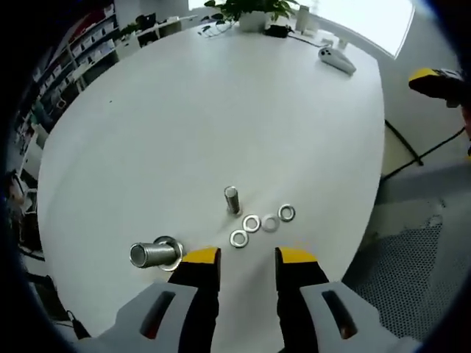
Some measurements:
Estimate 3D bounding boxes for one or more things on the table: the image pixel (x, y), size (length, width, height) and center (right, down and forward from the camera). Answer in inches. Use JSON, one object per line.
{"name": "large silver bolt", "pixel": [234, 207], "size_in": [0.4, 0.4, 2.4], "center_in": [0.0, 1.0, 5.4]}

